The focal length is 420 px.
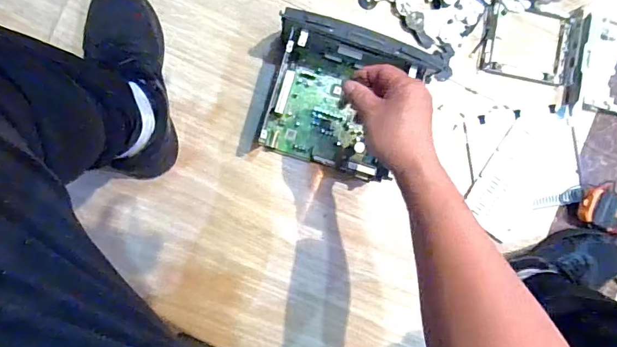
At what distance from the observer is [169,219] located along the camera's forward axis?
618mm

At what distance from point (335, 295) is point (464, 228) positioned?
0.343 metres

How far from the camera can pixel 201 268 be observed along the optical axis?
2.031 ft

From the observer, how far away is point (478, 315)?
32.1 centimetres

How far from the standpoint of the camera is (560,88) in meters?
0.685

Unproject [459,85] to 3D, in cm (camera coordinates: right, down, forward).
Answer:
(23.7, -13.8, 66.8)

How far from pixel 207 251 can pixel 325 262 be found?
0.579ft

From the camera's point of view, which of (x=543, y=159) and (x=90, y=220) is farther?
(x=543, y=159)

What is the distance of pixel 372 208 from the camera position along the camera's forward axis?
2.157ft

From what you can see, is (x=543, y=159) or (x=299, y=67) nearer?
(x=299, y=67)

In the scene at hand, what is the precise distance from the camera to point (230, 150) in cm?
63.2

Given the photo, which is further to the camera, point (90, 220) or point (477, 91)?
point (477, 91)

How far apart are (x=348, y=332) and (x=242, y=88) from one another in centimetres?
40.4

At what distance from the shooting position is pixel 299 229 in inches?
25.26

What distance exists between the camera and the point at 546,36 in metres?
0.691

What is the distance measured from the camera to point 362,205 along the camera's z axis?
25.75 inches

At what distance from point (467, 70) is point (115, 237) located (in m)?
0.591

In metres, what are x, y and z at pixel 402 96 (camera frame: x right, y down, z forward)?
(0.089, -0.073, 0.403)

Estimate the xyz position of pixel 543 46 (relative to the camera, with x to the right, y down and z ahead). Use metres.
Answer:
(0.382, -0.206, 0.690)

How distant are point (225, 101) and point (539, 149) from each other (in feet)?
1.660

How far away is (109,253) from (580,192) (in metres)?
0.727
